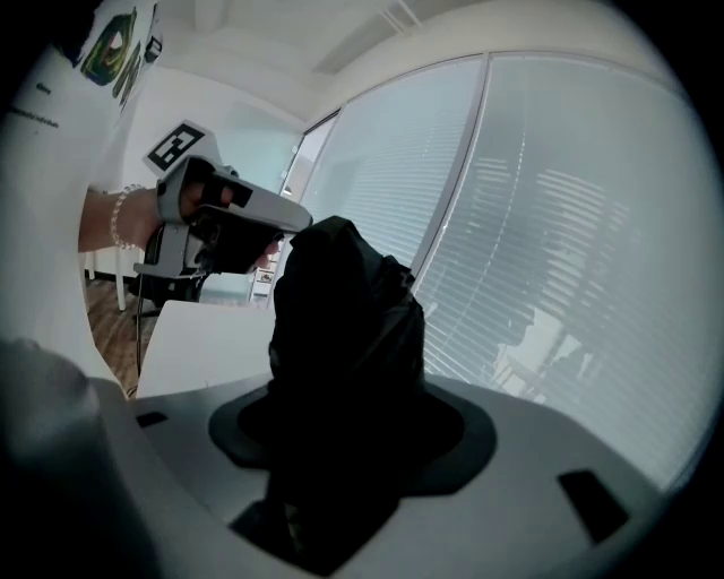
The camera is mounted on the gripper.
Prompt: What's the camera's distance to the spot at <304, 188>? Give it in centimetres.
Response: 118.9

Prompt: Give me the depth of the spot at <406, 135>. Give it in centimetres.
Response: 58.5

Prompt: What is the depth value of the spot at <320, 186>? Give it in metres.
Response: 1.012

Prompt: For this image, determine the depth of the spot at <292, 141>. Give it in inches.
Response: 67.1

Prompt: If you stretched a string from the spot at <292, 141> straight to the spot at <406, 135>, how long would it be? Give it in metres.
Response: 1.971

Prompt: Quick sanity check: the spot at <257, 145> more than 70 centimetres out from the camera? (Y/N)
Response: Y.

